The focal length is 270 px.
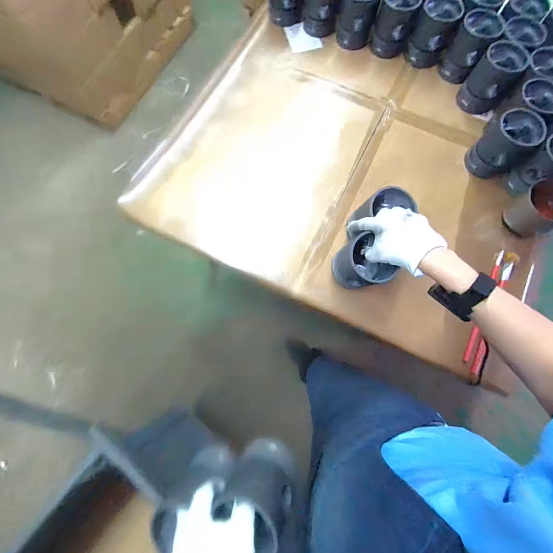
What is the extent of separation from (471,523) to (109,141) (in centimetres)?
233.5

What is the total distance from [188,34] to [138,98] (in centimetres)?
62.5

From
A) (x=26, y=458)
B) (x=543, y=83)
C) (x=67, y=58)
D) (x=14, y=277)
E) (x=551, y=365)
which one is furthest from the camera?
(x=14, y=277)

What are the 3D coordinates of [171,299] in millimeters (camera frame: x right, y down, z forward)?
(-592, 131, 1506)

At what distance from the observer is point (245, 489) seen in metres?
0.34

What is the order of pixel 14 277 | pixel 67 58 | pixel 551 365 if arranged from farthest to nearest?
pixel 14 277, pixel 67 58, pixel 551 365

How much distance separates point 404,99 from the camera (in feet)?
2.31

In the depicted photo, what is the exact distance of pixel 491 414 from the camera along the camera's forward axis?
0.56 metres

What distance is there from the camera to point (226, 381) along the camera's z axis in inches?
59.77

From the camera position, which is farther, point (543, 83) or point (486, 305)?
point (543, 83)

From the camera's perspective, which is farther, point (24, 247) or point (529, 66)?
point (24, 247)

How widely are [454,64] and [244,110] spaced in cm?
57.1

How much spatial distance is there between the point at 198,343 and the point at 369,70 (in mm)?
1428

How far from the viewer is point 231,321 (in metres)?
1.53

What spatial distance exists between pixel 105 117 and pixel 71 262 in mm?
1028

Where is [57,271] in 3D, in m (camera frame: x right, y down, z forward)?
(-1.420, -0.033, 1.723)

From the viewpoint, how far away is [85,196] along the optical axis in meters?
1.80

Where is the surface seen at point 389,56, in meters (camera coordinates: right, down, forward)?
(0.328, -0.640, 0.774)

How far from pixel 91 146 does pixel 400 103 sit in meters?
1.98

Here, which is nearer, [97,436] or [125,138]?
[97,436]

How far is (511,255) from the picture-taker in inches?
24.20

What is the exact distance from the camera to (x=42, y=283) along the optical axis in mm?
1710

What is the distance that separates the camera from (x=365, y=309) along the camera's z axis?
56.6 cm
